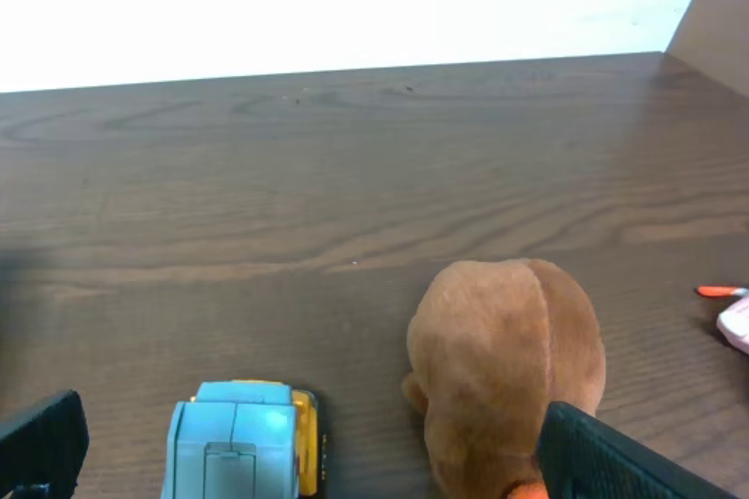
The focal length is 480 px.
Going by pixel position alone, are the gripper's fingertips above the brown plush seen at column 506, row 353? No.
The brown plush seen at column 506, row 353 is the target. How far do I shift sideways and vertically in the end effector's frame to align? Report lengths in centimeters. Go 7.6 centimeters right and 3.8 centimeters down.
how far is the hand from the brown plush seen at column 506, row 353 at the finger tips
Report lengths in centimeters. Distance is 11.7 centimeters.
